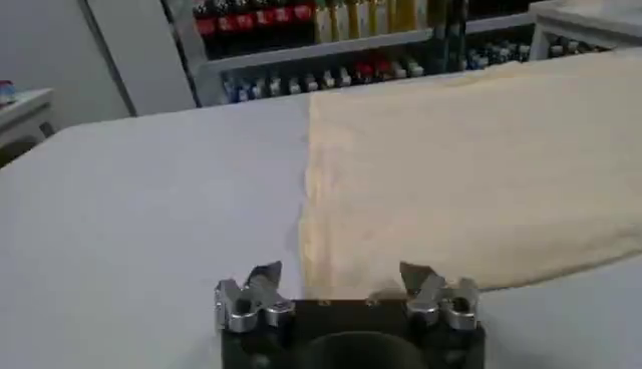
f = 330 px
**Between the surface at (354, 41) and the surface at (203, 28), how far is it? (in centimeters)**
56.4 cm

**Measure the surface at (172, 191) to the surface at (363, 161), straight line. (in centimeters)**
22.5 cm

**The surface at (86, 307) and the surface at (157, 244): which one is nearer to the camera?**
The surface at (86, 307)

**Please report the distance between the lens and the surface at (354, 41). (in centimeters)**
124.0 cm

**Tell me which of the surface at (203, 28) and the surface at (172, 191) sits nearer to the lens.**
The surface at (172, 191)

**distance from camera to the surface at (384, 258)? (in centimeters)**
25.8 cm

